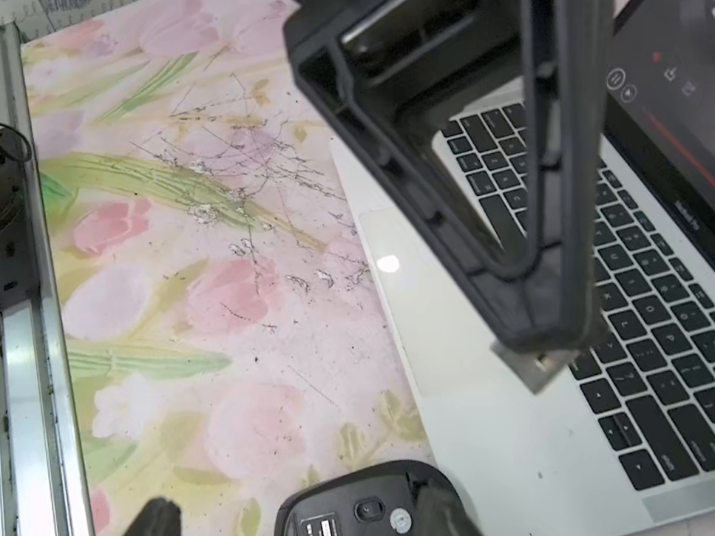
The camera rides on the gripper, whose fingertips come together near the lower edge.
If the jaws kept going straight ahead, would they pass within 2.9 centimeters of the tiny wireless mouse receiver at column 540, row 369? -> No.
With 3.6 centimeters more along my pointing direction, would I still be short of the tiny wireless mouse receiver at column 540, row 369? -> No.
